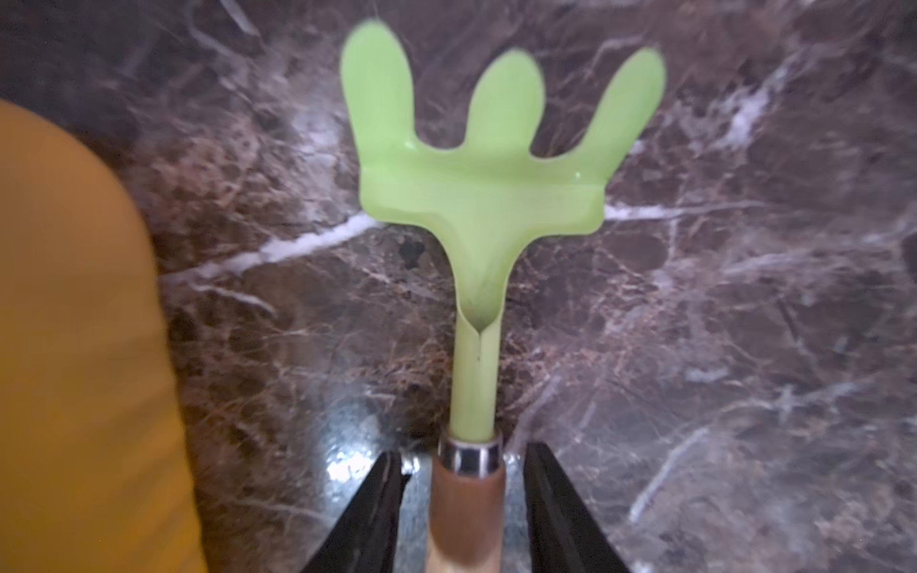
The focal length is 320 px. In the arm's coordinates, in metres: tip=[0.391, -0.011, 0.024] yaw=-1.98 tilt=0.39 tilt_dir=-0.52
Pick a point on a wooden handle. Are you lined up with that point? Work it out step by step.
Wooden handle: at (466, 500)
Spot straight below the gripper: (471, 473)
Gap right in the image ≈ -0.002 m
Gap up in the image ≈ -0.003 m
Image right, in the arm's axes = (cos(yaw), sin(yaw)) = (cos(-1.98), sin(-1.98)) = (-0.398, -0.917)
Image up, in the arm's axes = (-sin(yaw), cos(yaw)) = (0.917, -0.398)
Move = gap right * image right + gap up * image up = -0.002 * (-0.398, -0.917) + (-0.003) * (0.917, -0.398) = (-0.002, 0.003) m
New position = tip + move = (0.391, -0.011) + (-0.002, 0.003) = (0.389, -0.008) m
Distance to move = sqrt((-0.002)^2 + 0.003^2) = 0.004 m
Lined up (within 0.02 m)? 0.004 < 0.02, so yes
